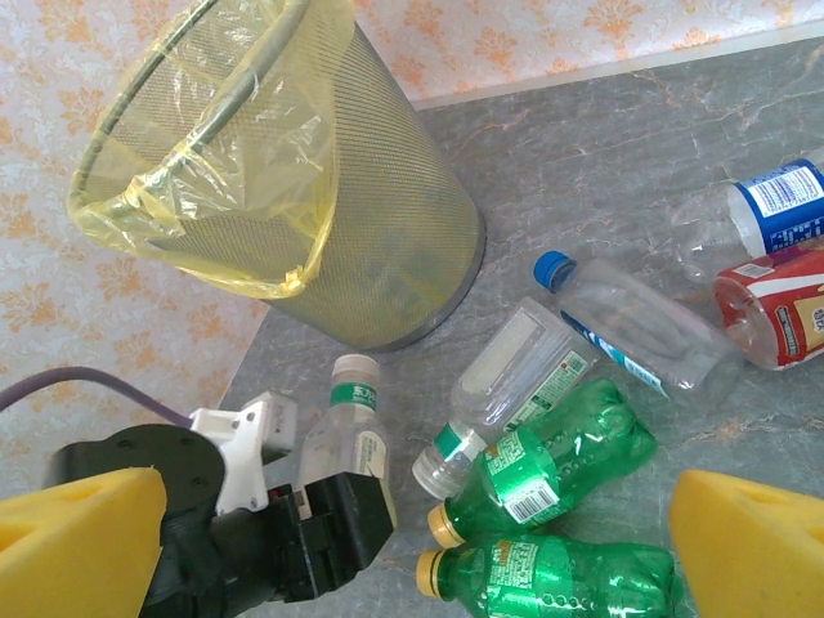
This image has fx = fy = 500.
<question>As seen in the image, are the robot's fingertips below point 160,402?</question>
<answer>Yes.</answer>
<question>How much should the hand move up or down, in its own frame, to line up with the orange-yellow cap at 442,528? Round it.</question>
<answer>It's 9in down in the gripper's frame.</answer>
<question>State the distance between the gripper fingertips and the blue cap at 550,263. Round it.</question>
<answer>I'd put it at 13in.</answer>
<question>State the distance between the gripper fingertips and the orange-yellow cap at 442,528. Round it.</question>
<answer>I'd put it at 11in.</answer>
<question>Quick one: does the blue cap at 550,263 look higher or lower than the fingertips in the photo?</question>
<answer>The blue cap at 550,263 is higher in the photo.</answer>
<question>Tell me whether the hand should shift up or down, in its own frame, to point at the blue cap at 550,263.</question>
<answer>Shift down.</answer>
